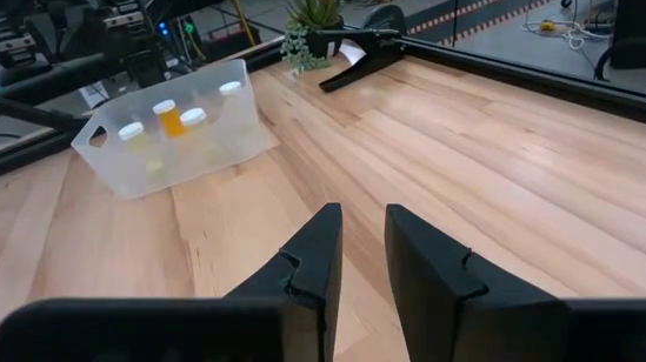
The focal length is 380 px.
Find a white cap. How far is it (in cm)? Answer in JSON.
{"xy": [131, 131], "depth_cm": 42.1}
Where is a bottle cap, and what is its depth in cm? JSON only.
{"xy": [162, 107], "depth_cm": 47.1}
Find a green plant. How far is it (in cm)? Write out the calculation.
Position in the image: (314, 8)
Edge pixels: (288, 12), (340, 7)
Size in the image = √((340 − 288)² + (12 − 7)²) = 52 px
Physical size ≈ 9.0 cm
Distance from the camera = focal length × physical size ÷ size in the image = 380 × 9.0 ÷ 52 = 65.8 cm
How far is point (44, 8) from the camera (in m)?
0.46
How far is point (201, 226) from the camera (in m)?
0.36
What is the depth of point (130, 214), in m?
0.41
